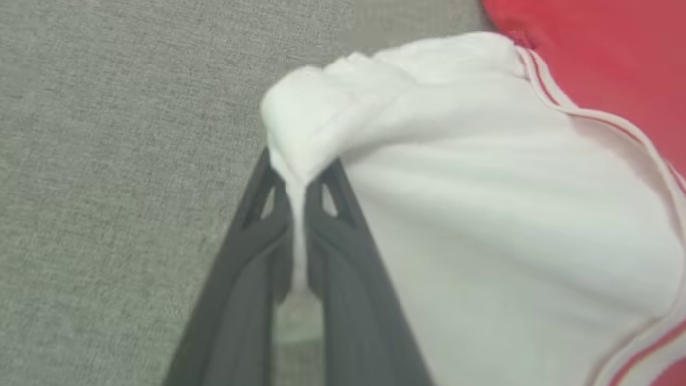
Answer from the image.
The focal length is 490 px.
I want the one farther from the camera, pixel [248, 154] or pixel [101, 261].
pixel [248, 154]

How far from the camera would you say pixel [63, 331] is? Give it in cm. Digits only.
15.6

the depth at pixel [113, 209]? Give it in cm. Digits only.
17.2

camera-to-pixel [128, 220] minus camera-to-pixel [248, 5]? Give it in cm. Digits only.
-5.4

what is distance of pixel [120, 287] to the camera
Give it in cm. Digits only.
16.4

